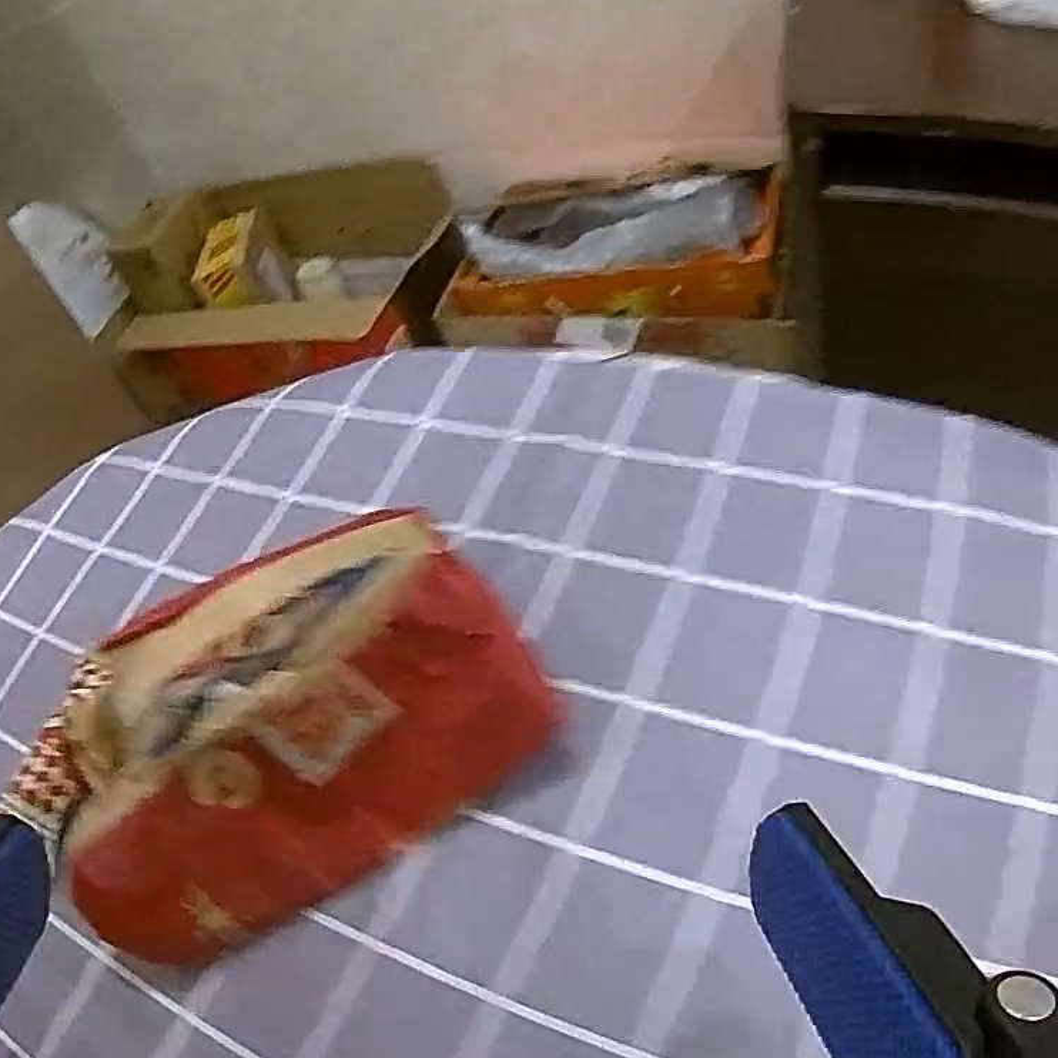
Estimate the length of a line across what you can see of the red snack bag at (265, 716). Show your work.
Physical span ≈ 8.3 cm
Opposite edges: (189, 593), (363, 874)
Apparent span = √((363 − 189)² + (874 − 593)²) = 331 px
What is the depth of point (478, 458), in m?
0.273
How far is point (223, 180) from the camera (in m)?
1.264
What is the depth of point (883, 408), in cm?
22.8
